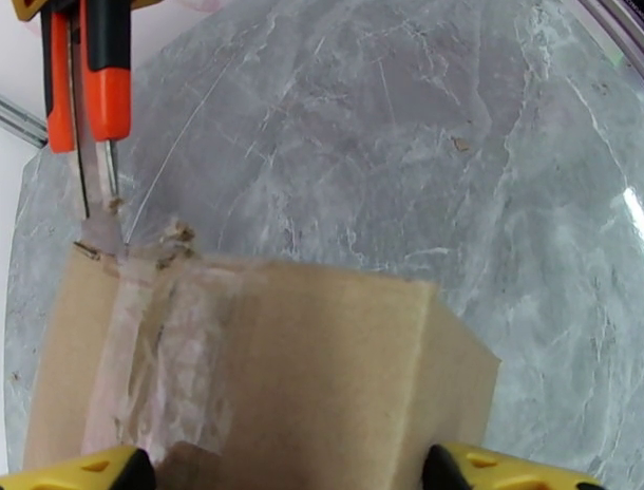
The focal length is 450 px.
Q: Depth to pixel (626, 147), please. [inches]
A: I'd estimate 8.4 inches.
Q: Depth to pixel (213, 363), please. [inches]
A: I'd estimate 3.8 inches.
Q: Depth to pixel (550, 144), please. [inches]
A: I'd estimate 9.4 inches.
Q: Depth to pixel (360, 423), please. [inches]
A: I'd estimate 3.1 inches.
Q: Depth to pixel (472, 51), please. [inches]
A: I'd estimate 11.2 inches.
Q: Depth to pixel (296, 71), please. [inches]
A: I'd estimate 13.9 inches.
